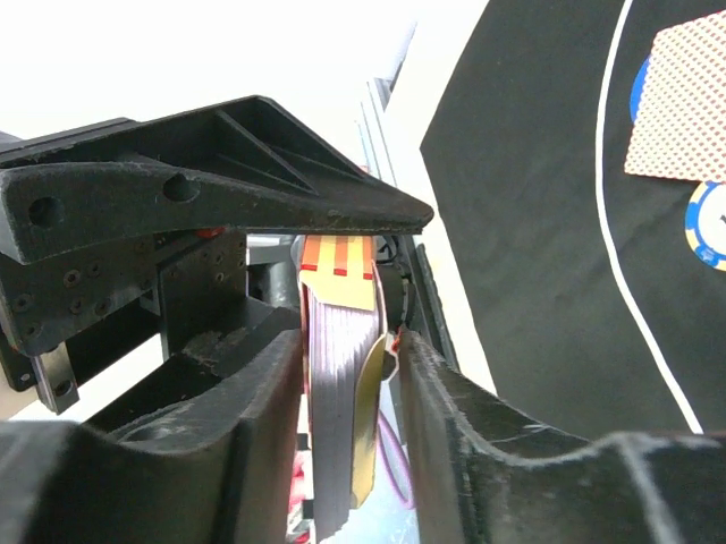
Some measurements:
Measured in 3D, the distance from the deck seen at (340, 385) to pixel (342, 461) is 2 cm.
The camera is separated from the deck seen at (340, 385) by 13 cm.
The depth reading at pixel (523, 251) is 32 cm.
